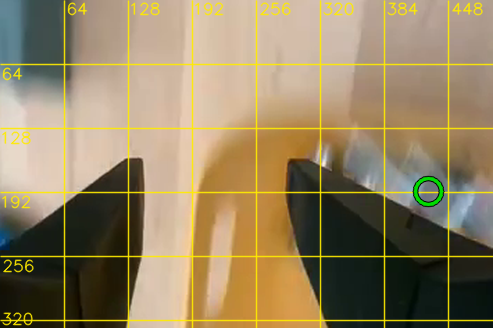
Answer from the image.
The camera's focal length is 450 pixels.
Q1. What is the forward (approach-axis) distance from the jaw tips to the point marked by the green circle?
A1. 0.066 m.

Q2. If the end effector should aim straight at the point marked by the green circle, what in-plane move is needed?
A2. Right by 0.093 m, then down by 0.042 m.

